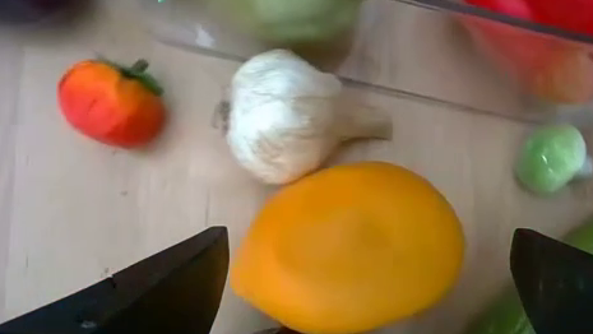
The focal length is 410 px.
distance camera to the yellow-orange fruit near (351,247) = 11.7 centimetres
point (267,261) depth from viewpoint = 12.5 centimetres
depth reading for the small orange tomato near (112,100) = 14.5 centimetres
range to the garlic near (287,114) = 12.9 centimetres
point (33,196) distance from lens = 17.0 centimetres
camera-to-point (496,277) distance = 16.7 centimetres
